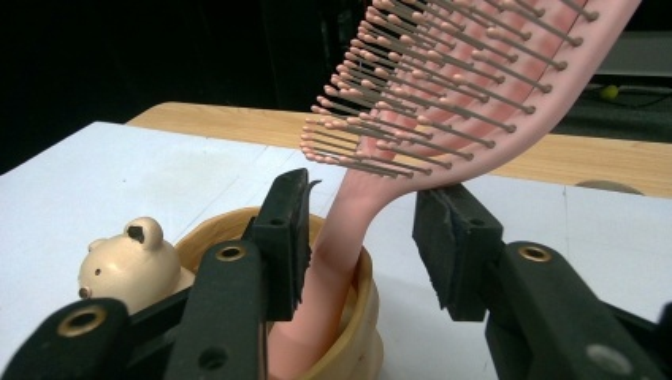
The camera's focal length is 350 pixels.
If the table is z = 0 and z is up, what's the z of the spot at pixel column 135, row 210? It's 0.0 cm up.
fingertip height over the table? I'd estimate 8.4 cm.
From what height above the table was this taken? It's 16.0 cm up.
